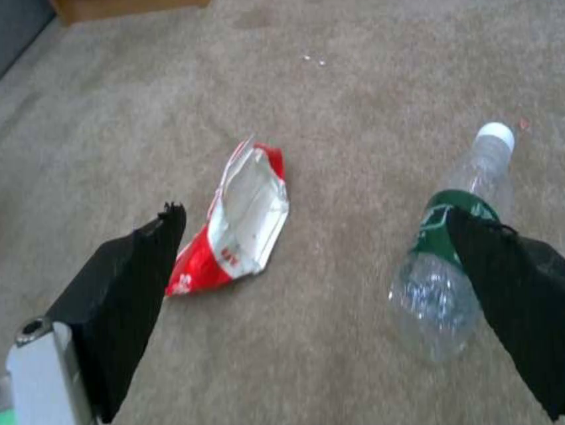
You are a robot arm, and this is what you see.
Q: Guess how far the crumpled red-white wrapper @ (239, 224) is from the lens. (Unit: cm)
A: Relative to the camera, the crumpled red-white wrapper @ (239, 224) sits at a depth of 29.6 centimeters.
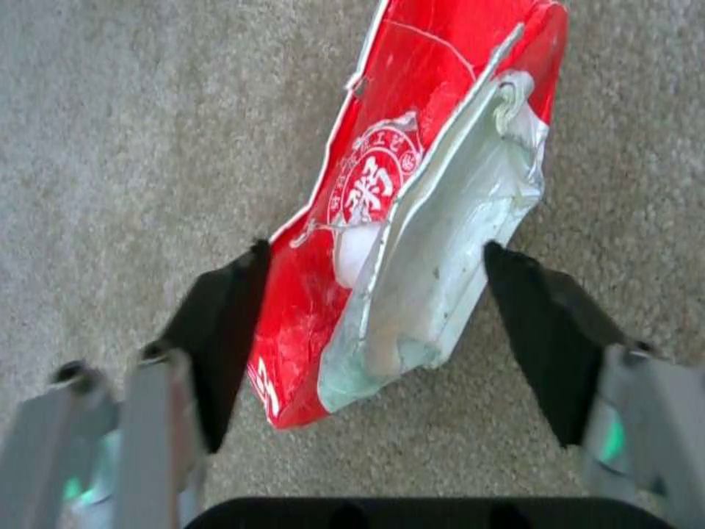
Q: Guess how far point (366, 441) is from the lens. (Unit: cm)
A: Relative to the camera, point (366, 441) sits at a depth of 16.5 centimeters.
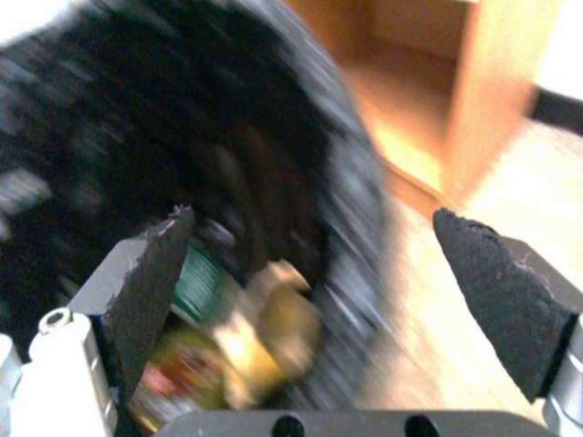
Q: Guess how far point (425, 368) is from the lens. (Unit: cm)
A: Relative to the camera, point (425, 368) sits at a depth of 38.0 centimeters.
